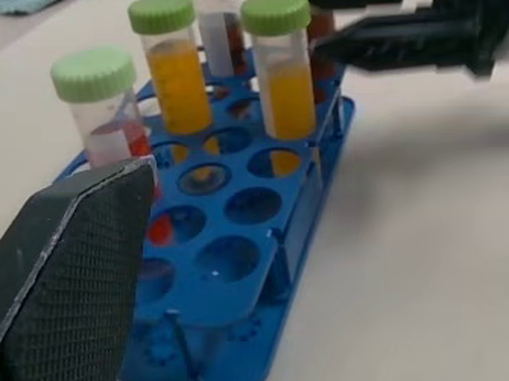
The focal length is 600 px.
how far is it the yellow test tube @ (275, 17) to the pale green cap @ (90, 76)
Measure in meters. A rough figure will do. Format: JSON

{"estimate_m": 0.09}

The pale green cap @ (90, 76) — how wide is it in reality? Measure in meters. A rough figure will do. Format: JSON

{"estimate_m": 0.03}

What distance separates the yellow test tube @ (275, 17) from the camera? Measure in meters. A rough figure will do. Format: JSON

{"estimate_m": 0.28}

